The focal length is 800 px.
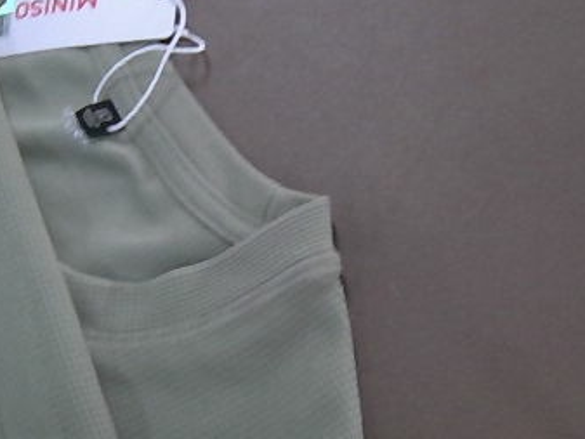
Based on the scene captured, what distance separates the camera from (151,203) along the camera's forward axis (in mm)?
281

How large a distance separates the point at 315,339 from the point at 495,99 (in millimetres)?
100

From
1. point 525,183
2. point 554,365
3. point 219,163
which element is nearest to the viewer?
point 554,365

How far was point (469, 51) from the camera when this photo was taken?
280 mm

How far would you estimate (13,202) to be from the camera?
28.9 centimetres

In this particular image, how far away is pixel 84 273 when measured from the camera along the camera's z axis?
275 mm

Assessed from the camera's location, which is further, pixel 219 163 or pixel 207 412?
pixel 219 163

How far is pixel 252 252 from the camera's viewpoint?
265 millimetres

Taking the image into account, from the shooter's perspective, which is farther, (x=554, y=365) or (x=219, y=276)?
(x=219, y=276)

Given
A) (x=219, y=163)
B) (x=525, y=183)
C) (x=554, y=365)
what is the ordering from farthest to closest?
1. (x=219, y=163)
2. (x=525, y=183)
3. (x=554, y=365)

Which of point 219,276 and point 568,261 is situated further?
point 219,276

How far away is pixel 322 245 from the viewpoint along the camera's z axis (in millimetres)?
260

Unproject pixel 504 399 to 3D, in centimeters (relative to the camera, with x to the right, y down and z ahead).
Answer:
(6.1, 5.2, 23.1)

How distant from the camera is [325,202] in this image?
0.872 ft

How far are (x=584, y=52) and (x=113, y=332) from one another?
0.593 feet

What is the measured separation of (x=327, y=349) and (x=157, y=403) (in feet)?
0.188

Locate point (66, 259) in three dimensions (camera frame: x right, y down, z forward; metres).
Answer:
(-0.079, 0.014, 0.279)

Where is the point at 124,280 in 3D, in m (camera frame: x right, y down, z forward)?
(-0.057, 0.021, 0.271)

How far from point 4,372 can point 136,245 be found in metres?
0.061

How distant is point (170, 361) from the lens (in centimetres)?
25.6

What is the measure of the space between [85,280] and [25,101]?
8.1 centimetres

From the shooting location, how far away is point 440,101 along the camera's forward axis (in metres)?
0.274

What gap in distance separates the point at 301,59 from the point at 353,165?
4.7 cm
